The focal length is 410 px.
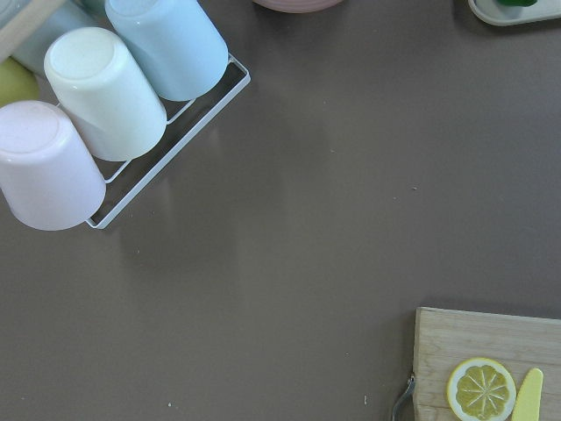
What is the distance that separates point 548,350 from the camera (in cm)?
35.7

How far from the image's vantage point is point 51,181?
287mm

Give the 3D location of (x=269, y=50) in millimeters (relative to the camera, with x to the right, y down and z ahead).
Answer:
(-12, -173, 434)

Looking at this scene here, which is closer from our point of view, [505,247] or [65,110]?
[65,110]

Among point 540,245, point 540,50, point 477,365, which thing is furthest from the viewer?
point 540,50

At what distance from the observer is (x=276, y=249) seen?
0.404 meters

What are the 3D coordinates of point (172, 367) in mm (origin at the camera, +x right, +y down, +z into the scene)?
(-106, 150, 397)

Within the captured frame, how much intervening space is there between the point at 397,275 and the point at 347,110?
17.4cm

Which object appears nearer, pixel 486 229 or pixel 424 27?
pixel 486 229

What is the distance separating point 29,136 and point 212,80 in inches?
5.55

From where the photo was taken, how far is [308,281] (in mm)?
398

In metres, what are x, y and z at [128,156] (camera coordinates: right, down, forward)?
(-0.124, -0.046, 0.332)

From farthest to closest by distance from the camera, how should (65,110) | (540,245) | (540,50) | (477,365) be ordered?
1. (540,50)
2. (540,245)
3. (477,365)
4. (65,110)

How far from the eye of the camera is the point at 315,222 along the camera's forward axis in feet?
1.329

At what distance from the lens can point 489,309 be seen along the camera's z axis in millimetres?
381

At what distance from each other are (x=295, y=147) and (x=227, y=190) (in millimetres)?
82

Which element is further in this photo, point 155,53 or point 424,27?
point 424,27

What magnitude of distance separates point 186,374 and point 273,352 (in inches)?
3.46

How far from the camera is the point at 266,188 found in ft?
1.356

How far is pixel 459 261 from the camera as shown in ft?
1.278

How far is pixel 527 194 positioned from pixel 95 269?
43.4cm

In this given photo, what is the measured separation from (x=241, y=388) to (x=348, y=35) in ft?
1.224

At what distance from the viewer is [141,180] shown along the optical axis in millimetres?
418
